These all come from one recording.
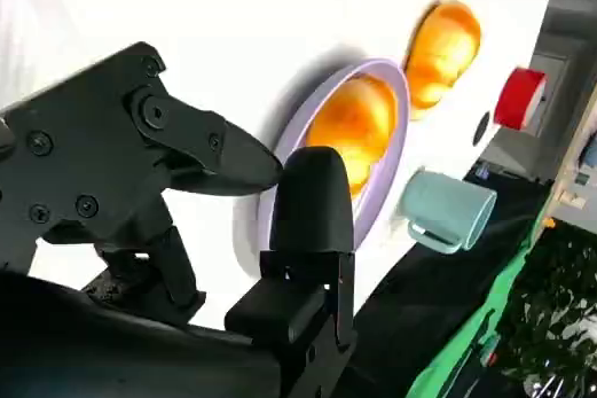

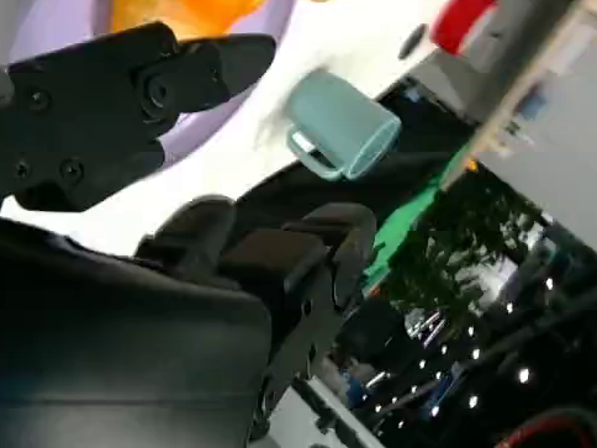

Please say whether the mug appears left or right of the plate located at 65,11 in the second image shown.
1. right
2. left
1
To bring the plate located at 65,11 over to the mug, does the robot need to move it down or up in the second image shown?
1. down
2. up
1
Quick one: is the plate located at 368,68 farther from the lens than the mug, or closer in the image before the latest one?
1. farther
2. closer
2
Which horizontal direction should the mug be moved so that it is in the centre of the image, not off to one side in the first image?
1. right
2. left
2
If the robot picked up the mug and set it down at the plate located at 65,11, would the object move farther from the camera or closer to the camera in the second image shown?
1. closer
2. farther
1
